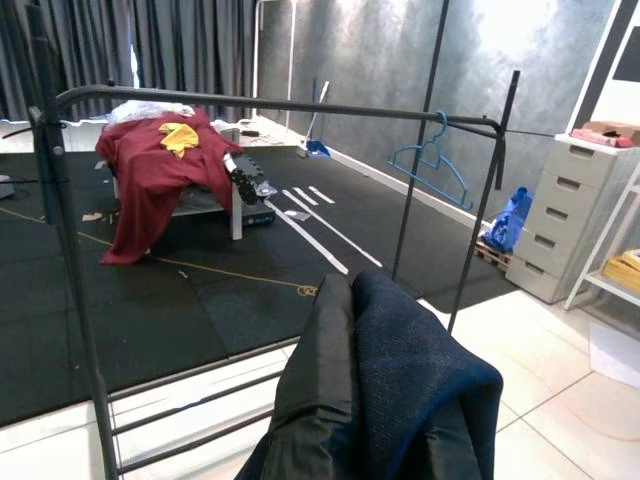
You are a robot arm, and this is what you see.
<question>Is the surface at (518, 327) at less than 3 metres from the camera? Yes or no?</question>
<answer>yes</answer>
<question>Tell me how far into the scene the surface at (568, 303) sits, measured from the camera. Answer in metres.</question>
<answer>About 1.867 metres from the camera.</answer>
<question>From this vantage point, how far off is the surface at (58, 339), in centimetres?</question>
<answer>Roughly 127.5 centimetres from the viewpoint.</answer>
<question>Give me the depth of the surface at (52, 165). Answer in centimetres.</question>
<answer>Approximately 65.3 centimetres.</answer>
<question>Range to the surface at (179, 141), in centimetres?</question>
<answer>The depth is 175.1 centimetres.</answer>
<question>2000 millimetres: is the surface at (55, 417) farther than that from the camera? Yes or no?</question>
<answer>no</answer>
